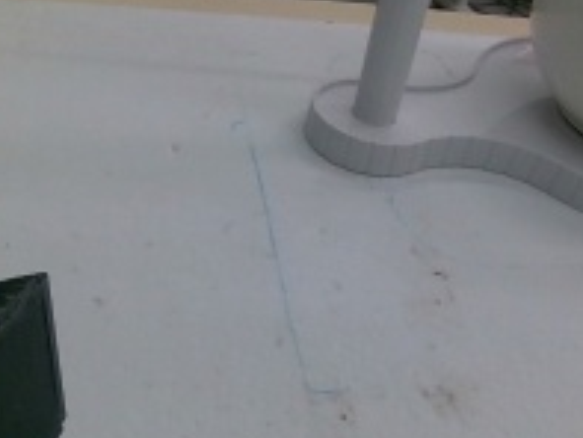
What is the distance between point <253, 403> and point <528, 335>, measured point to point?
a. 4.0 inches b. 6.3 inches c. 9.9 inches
a
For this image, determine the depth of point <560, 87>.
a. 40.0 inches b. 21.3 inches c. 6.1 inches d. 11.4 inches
d
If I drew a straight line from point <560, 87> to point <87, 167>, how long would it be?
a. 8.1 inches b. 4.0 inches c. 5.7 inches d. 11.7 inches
a
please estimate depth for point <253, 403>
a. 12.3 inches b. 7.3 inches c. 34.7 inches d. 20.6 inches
b
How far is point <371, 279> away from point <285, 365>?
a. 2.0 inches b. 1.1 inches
a
